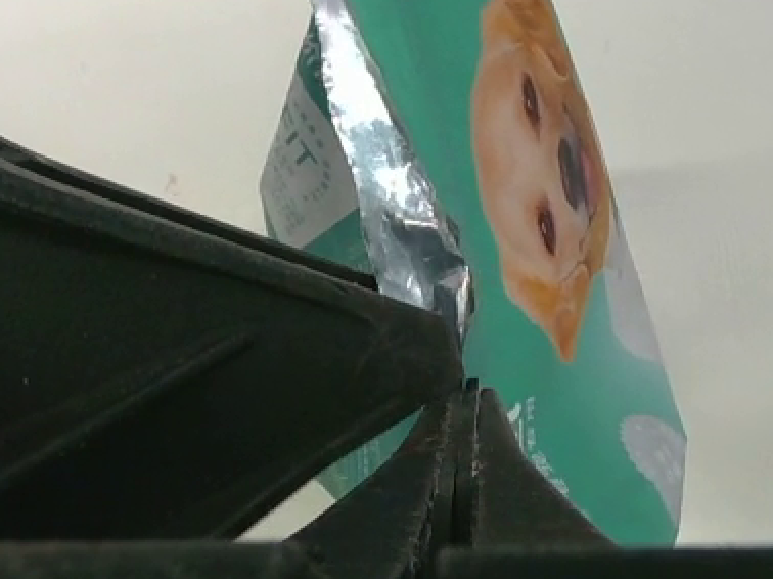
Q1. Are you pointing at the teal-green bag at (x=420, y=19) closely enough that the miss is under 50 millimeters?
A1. Yes

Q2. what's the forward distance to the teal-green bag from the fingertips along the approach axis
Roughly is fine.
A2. 78 millimeters

